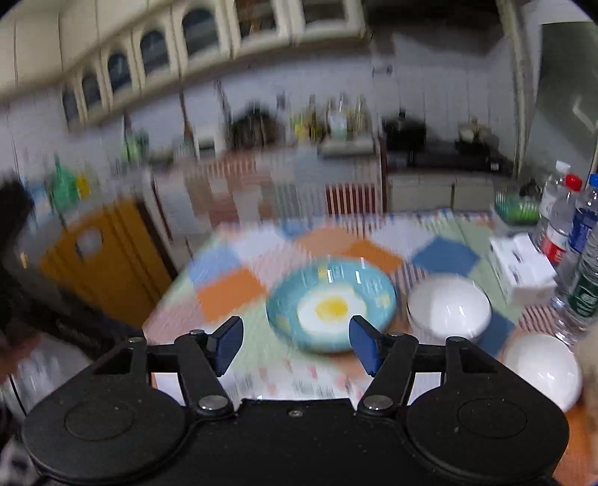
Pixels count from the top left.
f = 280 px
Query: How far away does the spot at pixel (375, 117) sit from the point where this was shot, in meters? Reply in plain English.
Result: The distance from the camera to the spot at pixel (375, 117) is 1.466 m.
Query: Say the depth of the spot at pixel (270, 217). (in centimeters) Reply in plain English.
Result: The spot at pixel (270, 217) appears at a camera distance of 153.3 cm.
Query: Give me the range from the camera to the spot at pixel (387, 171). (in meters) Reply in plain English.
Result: Looking through the camera, the spot at pixel (387, 171) is about 1.283 m away.
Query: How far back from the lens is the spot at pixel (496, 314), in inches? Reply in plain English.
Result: Relative to the camera, the spot at pixel (496, 314) sits at a depth of 13.7 in.
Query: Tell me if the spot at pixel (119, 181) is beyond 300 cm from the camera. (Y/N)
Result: N
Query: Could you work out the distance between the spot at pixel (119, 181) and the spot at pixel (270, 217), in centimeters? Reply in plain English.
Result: As the crow flies, the spot at pixel (119, 181) to the spot at pixel (270, 217) is 155.0 cm.
